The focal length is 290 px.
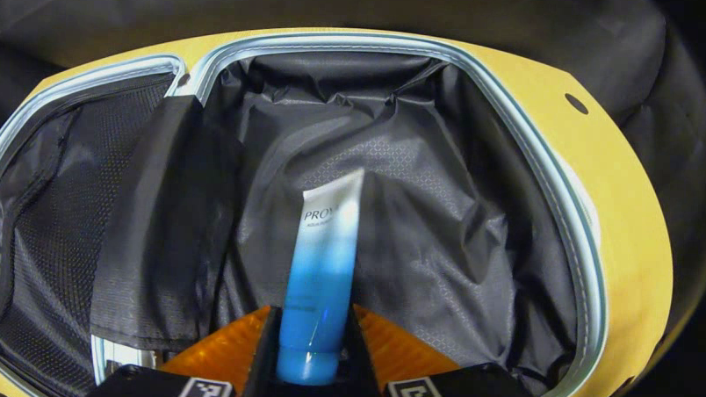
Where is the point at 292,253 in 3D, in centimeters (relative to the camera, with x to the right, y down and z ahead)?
(-3.5, 3.7, 16.1)

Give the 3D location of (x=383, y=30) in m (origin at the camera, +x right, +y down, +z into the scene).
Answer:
(0.057, -0.296, 0.365)

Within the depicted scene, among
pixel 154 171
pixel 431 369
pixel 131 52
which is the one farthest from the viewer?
pixel 131 52

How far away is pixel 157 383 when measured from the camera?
0.048m

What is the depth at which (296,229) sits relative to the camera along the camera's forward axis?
169 mm

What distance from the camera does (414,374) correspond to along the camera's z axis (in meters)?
0.075

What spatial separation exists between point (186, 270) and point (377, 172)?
0.477 ft

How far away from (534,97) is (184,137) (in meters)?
0.435

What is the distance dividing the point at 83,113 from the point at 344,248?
25.7 centimetres

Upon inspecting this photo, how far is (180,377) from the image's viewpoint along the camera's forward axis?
5.6cm

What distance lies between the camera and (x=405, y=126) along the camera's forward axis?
0.749 feet

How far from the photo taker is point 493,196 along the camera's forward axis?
183 mm

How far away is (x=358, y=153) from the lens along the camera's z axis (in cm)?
21.0

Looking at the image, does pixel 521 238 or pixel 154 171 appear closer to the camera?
pixel 154 171

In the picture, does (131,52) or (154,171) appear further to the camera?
(131,52)

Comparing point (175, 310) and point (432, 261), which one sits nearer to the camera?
point (175, 310)

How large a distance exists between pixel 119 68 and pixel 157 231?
0.196 metres

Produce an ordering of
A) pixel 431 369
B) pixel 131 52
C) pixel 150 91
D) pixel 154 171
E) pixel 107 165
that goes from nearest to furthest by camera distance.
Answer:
pixel 431 369
pixel 154 171
pixel 107 165
pixel 150 91
pixel 131 52

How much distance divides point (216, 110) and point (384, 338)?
18.0 cm

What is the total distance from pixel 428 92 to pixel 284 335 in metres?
0.246

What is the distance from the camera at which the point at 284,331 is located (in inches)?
4.53

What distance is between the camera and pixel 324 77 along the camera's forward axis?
21.9 centimetres

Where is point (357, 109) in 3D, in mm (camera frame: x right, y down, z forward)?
(6, -88, 234)
